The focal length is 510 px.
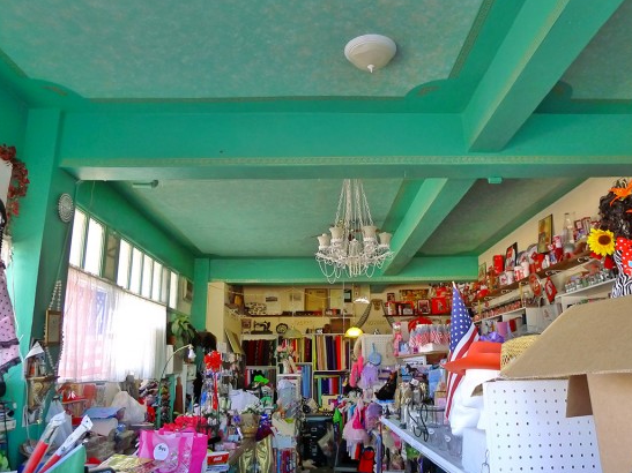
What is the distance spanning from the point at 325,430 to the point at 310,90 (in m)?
6.32

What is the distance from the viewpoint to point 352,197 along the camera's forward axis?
5.98 meters

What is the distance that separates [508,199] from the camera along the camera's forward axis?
235 inches

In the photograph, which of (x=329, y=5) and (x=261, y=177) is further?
(x=261, y=177)

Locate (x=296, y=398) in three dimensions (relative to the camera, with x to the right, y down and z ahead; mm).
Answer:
(-276, 2297, 7283)

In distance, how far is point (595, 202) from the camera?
5.13 meters

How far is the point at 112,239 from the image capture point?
5.58 meters

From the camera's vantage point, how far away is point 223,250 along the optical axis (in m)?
8.58

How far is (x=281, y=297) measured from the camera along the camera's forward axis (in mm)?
10792

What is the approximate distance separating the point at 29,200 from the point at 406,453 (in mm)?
3429

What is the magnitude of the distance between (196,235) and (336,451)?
3824mm

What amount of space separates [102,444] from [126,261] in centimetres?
257

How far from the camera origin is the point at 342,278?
903 cm

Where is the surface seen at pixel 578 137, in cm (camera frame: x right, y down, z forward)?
(208, -78, 402)

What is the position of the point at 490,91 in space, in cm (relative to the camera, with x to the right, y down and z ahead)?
(118, -98, 343)

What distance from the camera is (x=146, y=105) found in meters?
3.89

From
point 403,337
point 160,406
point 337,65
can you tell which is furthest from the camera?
point 403,337

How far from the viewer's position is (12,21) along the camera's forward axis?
2.98 metres

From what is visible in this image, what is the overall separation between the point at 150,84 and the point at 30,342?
6.38ft

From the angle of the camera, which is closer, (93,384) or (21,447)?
(21,447)

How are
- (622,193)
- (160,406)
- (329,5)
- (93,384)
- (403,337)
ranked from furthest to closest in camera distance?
(403,337), (160,406), (93,384), (329,5), (622,193)

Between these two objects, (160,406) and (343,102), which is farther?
(160,406)

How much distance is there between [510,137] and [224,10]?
7.21 feet
